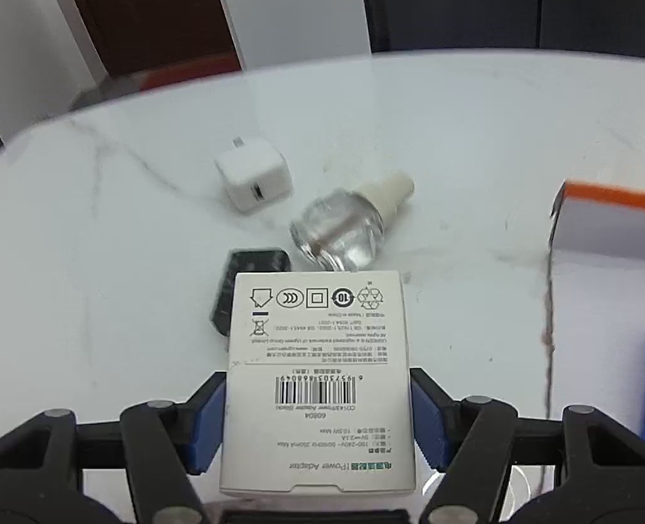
Prompt: Taking 40 centimeters as the threshold, is the point at (634,186) beyond it from the camera? Answer yes or no.
Response: no

Prompt: Taking 100 centimeters as the threshold, is the point at (109,75) beyond it from the camera? Answer yes or no.
Response: yes

Prompt: Taking 73 centimeters as the threshold, is the point at (291,192) beyond it from the camera? Answer yes or no.
Response: no

Prompt: Taking 10 centimeters as the threshold, is the point at (389,186) beyond it from the camera? Answer yes or no.
Response: yes

